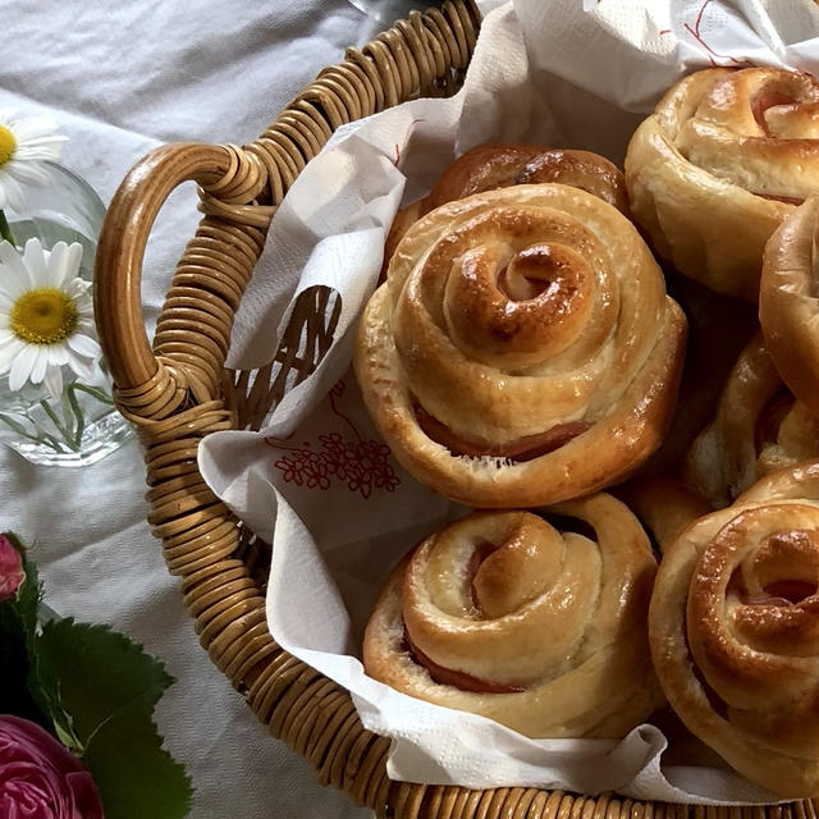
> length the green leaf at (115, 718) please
2.4 inches.
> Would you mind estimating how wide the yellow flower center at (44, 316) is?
0.8 inches.
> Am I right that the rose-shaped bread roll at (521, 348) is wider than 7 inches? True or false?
False.
